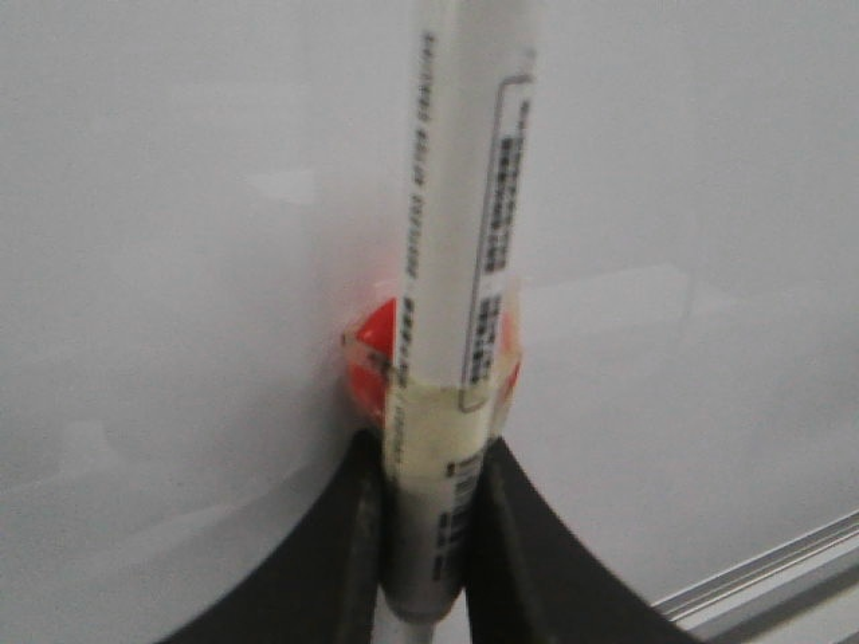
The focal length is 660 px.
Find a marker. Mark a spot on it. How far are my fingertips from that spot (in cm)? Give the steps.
Where the fingertips would meet: at (428, 482), depth ≈ 11.6 cm
Marker: at (475, 43), depth ≈ 7.9 cm
Forward = object depth - fingertip depth = 7.9 - 11.6 = -3.7 cm
Right of the fingertips ≈ 0.6 cm
Down from the fingertips ≈ -6.3 cm
Distance = sqrt(forward^2 + right^2 + down^2) = sqrt((-3.7)^2 + 0.6^2 + (-6.3)^2) = 7.3 cm
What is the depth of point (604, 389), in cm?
15.6
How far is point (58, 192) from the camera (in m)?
0.096
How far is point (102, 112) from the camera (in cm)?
9.4
